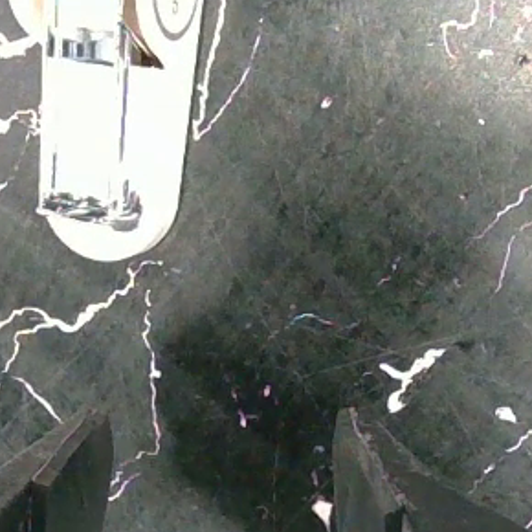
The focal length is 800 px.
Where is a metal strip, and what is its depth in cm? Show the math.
Location: (103, 72)
Edges: (42, 71), (127, 73)
Apparent span = √((127 - 42)² + (73 - 71)²) = 85 px
Real span ≈ 1.6 cm
Depth = focal length × real span / apparent span = 800 × 1.6 / 85 = 15.1 cm
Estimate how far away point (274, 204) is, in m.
0.155
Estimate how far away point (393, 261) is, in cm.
15.1
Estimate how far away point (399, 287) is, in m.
0.152
